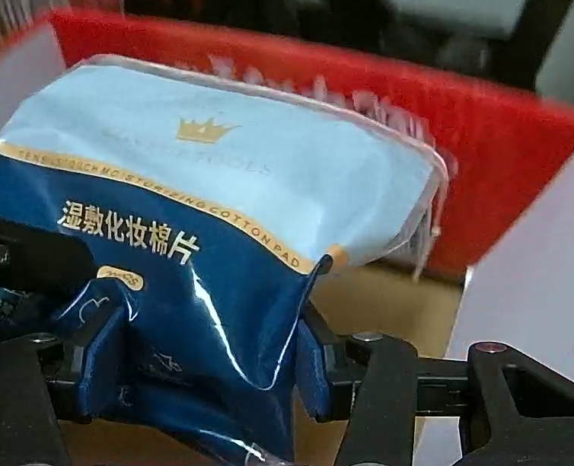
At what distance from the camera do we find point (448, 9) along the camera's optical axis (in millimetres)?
984

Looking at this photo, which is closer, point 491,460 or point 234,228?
point 491,460

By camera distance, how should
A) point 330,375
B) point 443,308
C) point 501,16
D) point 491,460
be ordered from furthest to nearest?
point 501,16, point 443,308, point 330,375, point 491,460

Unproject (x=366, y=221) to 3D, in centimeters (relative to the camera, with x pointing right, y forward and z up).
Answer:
(2.2, 15.9, 0.3)

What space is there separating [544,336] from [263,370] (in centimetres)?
11.6

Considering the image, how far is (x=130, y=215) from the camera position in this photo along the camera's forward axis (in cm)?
15.5

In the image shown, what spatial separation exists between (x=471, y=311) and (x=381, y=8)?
59.9 centimetres

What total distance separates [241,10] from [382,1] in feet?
0.69

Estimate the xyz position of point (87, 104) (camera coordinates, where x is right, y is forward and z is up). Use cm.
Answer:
(-6.8, 18.4, 4.4)

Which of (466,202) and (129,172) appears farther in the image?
(466,202)

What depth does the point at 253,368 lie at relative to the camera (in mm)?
131

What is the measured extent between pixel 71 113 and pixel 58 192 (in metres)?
0.03

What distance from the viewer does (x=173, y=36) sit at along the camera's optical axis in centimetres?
28.1

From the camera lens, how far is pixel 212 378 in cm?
13.3

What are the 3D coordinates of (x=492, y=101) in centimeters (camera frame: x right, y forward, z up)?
(9.4, 23.9, 5.6)

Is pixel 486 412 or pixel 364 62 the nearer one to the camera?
pixel 486 412

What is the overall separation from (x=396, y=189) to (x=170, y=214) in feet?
0.22

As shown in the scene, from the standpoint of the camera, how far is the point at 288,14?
816 mm

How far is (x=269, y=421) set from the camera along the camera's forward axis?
0.13 metres

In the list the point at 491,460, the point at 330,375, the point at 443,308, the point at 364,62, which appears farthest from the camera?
the point at 443,308

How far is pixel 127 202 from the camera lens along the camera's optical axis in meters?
0.16

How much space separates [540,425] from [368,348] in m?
0.04

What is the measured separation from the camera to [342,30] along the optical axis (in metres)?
0.81
